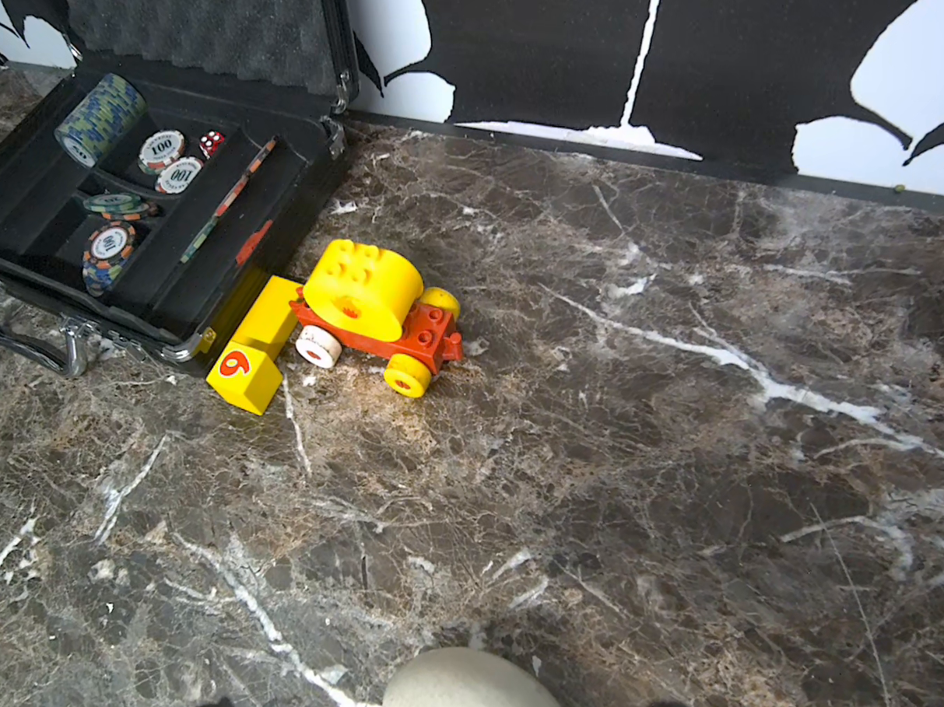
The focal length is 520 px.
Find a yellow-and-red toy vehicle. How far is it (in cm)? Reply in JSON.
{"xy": [363, 306], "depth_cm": 28.9}
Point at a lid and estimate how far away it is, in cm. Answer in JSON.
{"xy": [239, 12], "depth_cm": 37.6}
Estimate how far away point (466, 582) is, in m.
0.277
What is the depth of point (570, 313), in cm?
33.3
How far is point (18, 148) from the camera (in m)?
0.452
